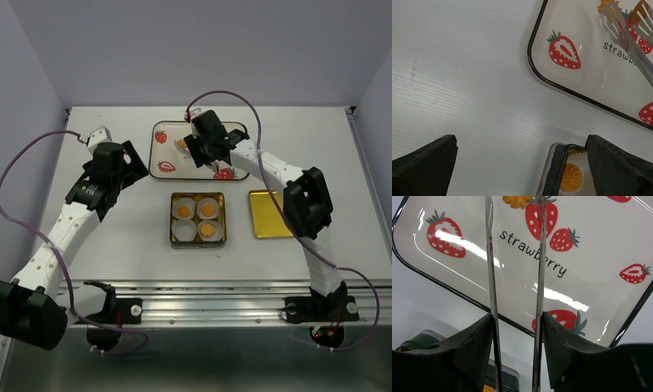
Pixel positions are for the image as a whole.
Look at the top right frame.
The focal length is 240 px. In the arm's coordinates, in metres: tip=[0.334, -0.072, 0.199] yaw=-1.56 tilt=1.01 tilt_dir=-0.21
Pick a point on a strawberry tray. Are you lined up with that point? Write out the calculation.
Strawberry tray: at (577, 13)
Where the gripper would land if lowered vertically: (481, 136)
Gap right in the picture ≈ 0.147 m
Gap up in the picture ≈ 0.193 m
Picture right, in the arm's axes = (cos(yaw), sin(yaw)) = (cos(-1.56), sin(-1.56)) = (0.011, -1.000)
Picture up, in the arm's axes = (-sin(yaw), cos(yaw)) = (1.000, 0.011)
Move = gap right × picture right + gap up × picture up = 0.147 × (0.011, -1.000) + 0.193 × (1.000, 0.011) = (0.195, -0.145) m
New position = tip + move = (0.334, -0.072) + (0.195, -0.145) = (0.529, -0.217) m
Length of the move = √(0.195² + (-0.145)²) = 0.243 m
Lined up (within 0.02 m)? 0.243 ≥ 0.02, so no
